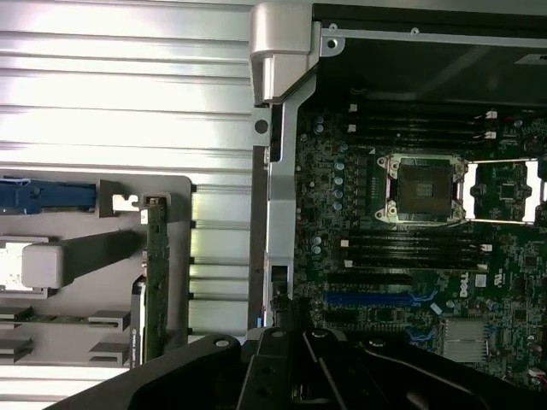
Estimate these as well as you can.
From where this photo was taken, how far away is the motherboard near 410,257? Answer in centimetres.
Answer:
35.2
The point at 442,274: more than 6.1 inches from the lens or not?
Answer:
Yes.
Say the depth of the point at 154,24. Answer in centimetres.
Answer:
36.0
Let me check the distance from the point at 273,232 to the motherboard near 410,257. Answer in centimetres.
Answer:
21.2
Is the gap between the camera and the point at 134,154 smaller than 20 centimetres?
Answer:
No.
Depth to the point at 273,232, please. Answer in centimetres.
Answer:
20.1
